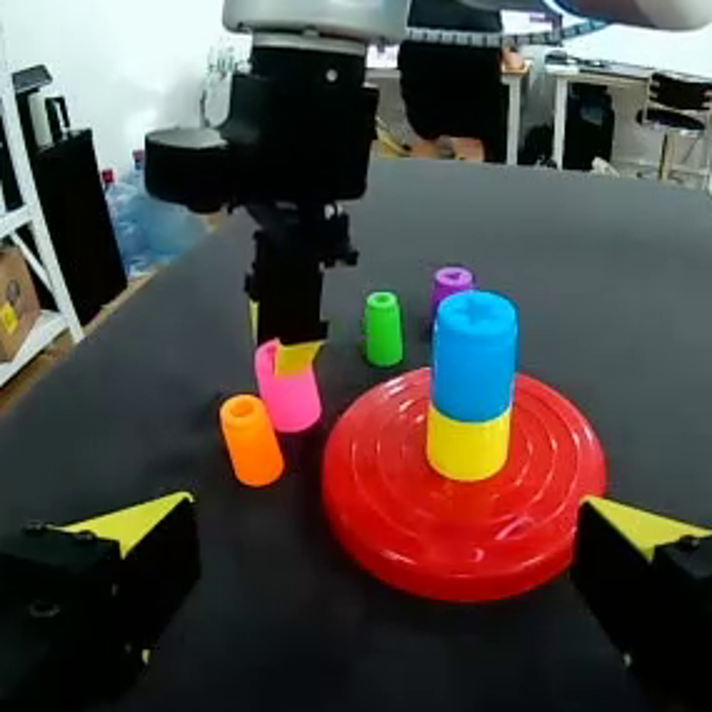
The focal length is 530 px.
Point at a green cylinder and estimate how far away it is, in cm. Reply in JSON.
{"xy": [385, 326], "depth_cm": 39.5}
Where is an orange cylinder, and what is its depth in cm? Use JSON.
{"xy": [246, 423], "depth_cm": 28.9}
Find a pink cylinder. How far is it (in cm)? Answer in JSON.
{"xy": [291, 398], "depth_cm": 33.4}
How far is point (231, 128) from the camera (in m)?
0.252
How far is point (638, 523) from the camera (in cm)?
8.6
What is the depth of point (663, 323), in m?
0.444
